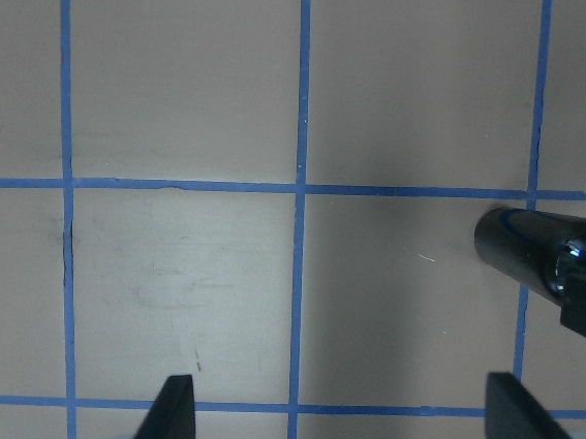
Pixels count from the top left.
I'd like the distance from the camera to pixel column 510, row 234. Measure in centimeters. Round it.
42
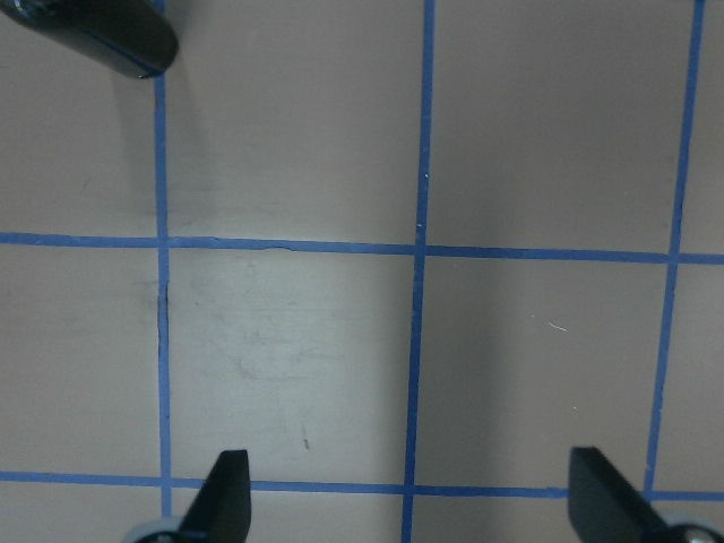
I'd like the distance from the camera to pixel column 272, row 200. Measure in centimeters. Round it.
49
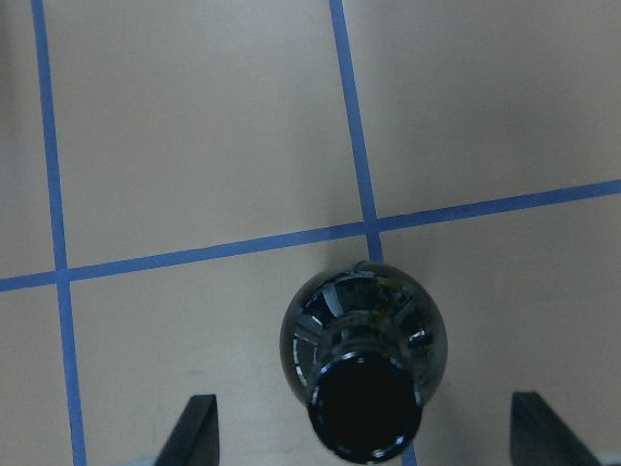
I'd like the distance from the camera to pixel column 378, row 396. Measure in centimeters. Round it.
12
